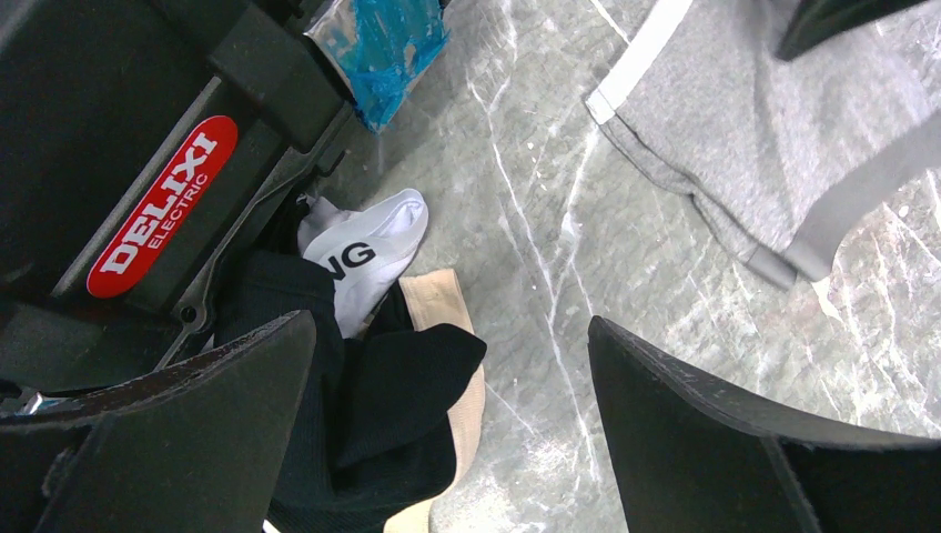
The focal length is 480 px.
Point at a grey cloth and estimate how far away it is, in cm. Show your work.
Pixel: (786, 141)
Endpoints: (678, 27), (873, 206)
Apparent span = sqrt((873 - 678)^2 + (206 - 27)^2) = 265 px
True span: about 18.4 cm
Depth = focal length * true span / apparent span = 480 * 18.4 / 265 = 33.3 cm
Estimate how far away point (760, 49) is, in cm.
33.3
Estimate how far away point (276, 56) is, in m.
0.17
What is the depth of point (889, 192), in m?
0.33
